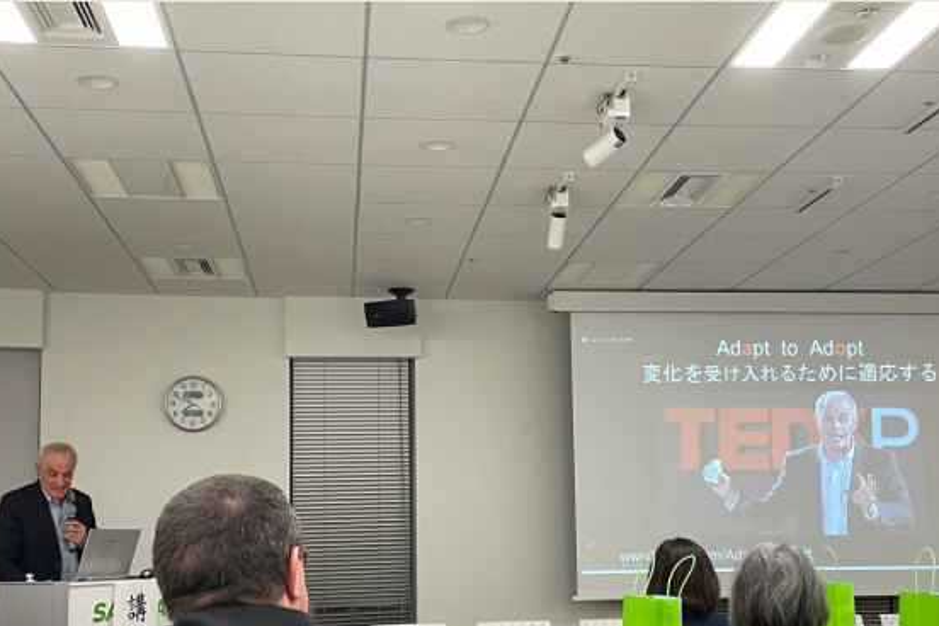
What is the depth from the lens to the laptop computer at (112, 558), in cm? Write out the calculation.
Edge pixels: (77, 579), (140, 530)
Physical size across the line of sight ≈ 39.2 cm
Size in the image = √((140 − 77)² + (579 − 530)²) = 80 px
Focal length ≈ 1120 px
Distance = focal length × physical size ÷ size in the image = 1120 × 39.2 ÷ 80 = 548.8 cm
